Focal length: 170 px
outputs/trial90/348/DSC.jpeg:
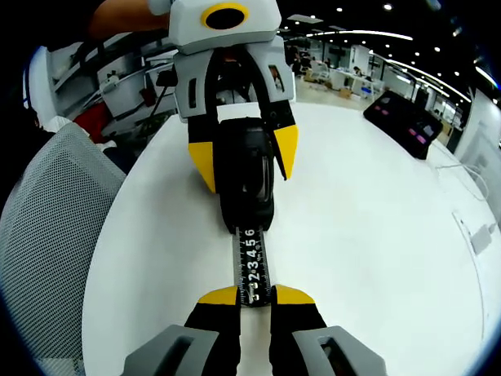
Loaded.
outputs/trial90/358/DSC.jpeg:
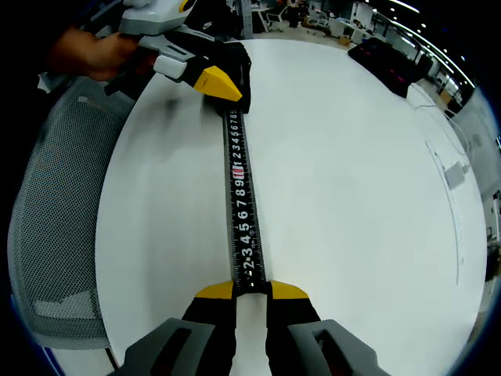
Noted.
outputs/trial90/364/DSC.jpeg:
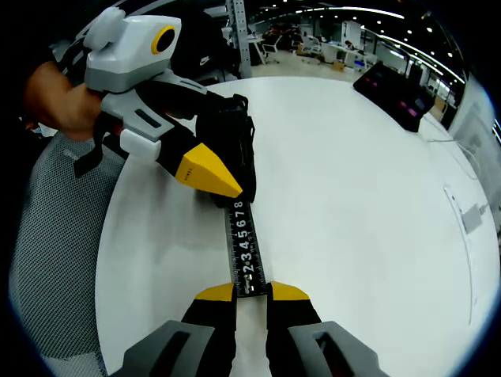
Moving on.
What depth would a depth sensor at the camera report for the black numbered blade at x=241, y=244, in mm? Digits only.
117

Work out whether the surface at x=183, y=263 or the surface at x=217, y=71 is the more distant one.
surface at x=217, y=71

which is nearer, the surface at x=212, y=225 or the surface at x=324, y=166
surface at x=212, y=225

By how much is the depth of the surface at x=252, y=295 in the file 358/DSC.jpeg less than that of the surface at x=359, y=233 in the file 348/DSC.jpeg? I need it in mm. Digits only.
28

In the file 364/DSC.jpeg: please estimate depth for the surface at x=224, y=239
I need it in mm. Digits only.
151

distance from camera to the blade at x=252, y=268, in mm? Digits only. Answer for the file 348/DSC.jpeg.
123

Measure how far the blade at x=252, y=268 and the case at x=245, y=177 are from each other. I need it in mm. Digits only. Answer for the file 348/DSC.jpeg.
70

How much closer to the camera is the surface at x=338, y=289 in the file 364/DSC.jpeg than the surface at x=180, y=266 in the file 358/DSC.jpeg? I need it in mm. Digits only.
22

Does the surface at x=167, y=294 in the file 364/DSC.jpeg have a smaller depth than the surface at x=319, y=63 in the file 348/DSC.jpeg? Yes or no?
yes

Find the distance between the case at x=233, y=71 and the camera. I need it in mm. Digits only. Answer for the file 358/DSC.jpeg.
149

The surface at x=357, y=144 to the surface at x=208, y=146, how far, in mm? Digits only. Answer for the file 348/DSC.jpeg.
274

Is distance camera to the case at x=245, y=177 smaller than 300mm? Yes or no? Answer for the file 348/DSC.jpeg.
yes

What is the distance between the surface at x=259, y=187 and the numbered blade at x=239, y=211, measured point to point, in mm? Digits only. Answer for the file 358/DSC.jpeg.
39

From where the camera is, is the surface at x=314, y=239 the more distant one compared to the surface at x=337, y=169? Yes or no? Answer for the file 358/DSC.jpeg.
no

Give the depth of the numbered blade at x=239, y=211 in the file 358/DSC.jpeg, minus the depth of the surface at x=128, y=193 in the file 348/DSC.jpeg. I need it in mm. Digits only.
-90

